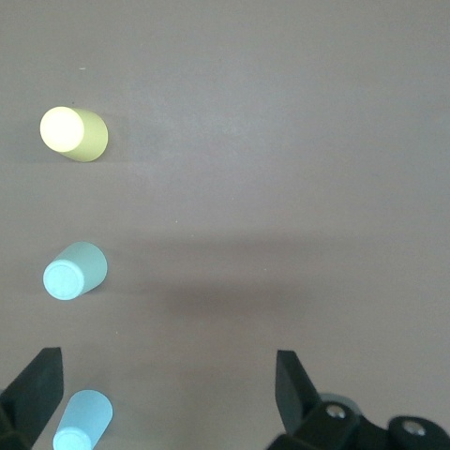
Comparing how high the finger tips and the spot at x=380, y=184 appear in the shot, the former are lower.
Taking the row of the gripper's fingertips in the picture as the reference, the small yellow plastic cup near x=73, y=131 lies above it.
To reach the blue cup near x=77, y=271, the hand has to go left.
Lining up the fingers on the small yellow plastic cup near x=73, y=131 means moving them 5.4 inches left and 5.6 inches up.
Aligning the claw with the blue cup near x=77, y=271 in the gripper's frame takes 5.7 inches left and 1.4 inches down.
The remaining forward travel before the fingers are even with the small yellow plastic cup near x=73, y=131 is 11.7 inches.
